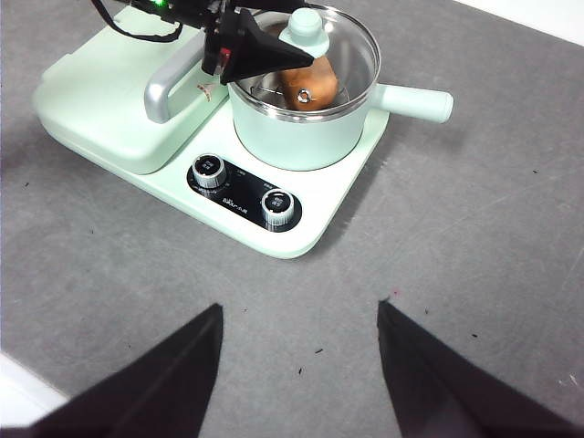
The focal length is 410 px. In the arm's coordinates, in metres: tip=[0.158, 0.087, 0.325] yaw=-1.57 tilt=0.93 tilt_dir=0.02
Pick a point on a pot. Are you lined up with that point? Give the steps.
Pot: pixel (288, 139)
Going straight down, the gripper lands at: (300, 426)
Gap right in the picture: about -0.015 m
Gap up in the picture: about 0.242 m
Picture right, in the arm's axes = (cos(yaw), sin(yaw)) = (cos(-1.57), sin(-1.57)) = (0.001, -1.000)
Picture up, in the arm's axes = (-sin(yaw), cos(yaw)) = (1.000, 0.001)
Move = gap right * picture right + gap up * picture up = -0.015 * (0.001, -1.000) + 0.242 * (1.000, 0.001) = (0.242, 0.015) m
Target = tip + move = (0.158, 0.087) + (0.242, 0.015) = (0.400, 0.102) m
Distance to move = sqrt(0.242^2 + 0.015^2) = 0.242 m
Lined up (within 0.02 m)? 0.242 >= 0.02, so no
